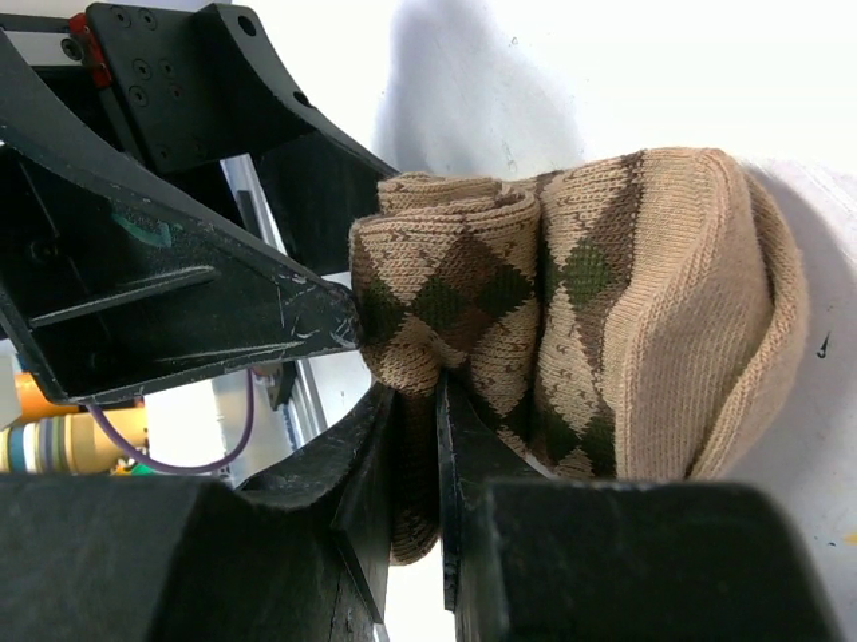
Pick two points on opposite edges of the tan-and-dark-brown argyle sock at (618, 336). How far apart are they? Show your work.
Actual size: about 8.6 cm
Edge pixels: (374, 373), (806, 308)
Size in pixels = sqrt((806 - 374)^2 + (373 - 308)^2) = 437 px
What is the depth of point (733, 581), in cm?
3.0
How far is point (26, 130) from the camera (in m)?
0.112
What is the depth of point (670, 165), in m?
0.083
